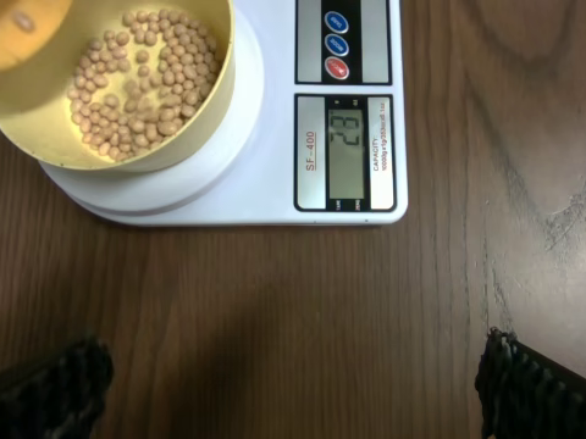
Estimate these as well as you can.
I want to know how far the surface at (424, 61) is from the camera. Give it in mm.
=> 242
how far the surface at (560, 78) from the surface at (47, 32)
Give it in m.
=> 0.267
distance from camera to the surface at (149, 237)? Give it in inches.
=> 9.6
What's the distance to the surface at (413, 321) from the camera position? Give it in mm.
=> 215
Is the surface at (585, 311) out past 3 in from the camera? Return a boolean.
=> True
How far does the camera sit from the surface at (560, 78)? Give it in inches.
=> 9.0
